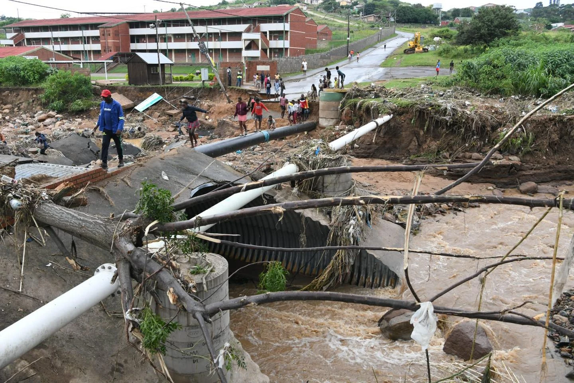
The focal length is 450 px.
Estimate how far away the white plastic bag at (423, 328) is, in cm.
291.0
